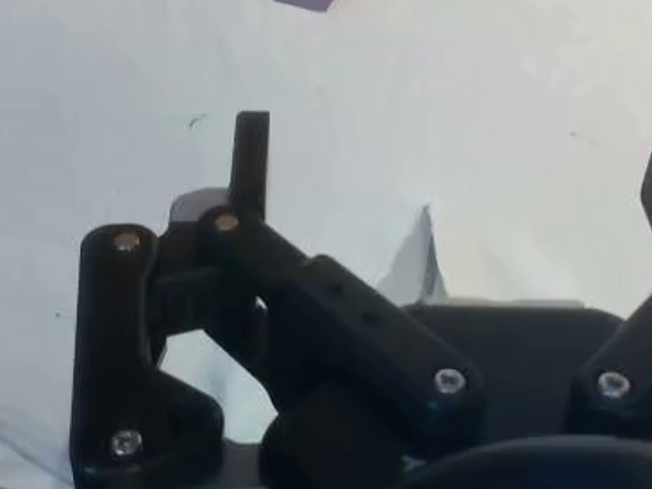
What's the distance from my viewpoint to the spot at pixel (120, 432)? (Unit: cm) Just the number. 13.9
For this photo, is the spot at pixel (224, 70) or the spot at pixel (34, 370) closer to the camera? spot at pixel (224, 70)
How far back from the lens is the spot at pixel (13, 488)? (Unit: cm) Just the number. 93.1
